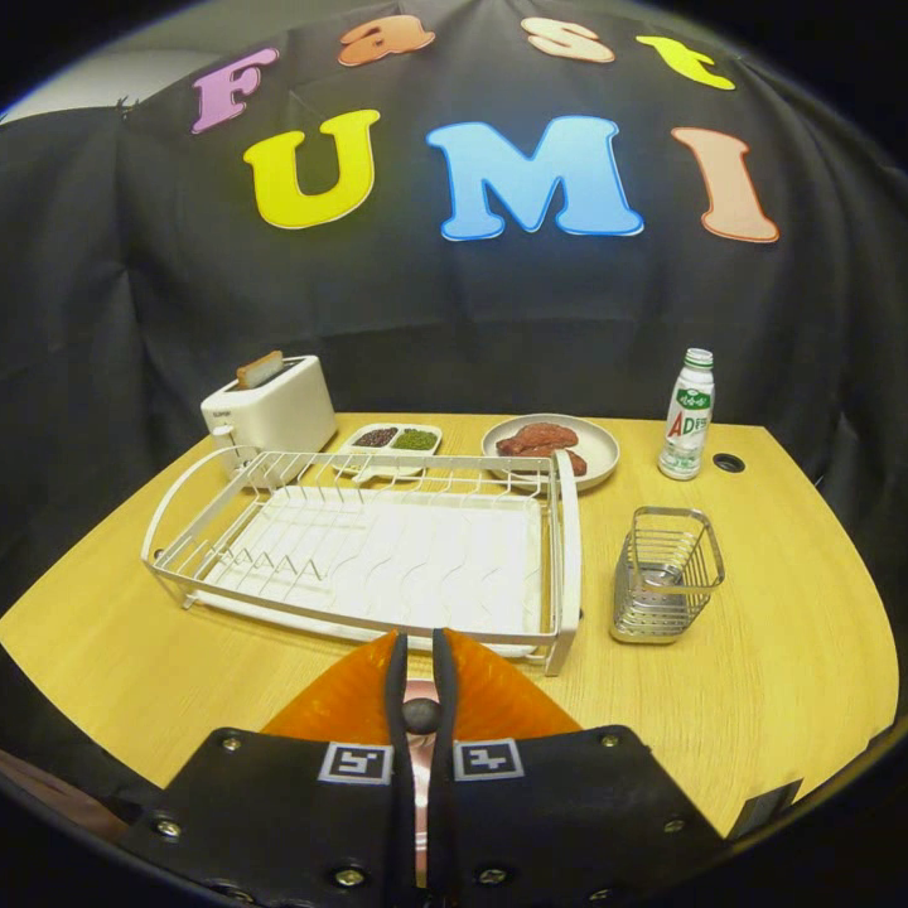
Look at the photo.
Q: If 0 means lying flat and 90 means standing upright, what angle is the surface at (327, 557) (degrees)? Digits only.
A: 1
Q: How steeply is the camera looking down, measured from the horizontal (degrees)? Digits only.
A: 30
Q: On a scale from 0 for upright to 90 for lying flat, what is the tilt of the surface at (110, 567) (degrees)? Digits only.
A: 90
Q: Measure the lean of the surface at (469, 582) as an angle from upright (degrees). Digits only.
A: 89
